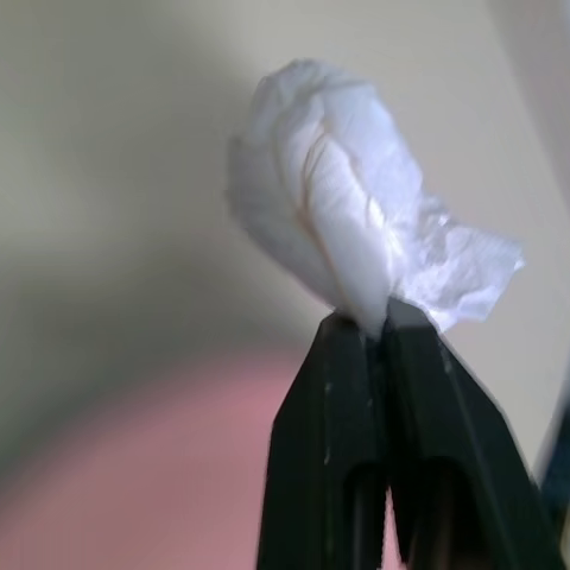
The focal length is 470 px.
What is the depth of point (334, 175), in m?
0.078
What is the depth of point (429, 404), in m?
0.064
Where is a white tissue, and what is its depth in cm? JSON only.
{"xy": [325, 189], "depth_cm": 7.8}
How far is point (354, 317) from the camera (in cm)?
8.1
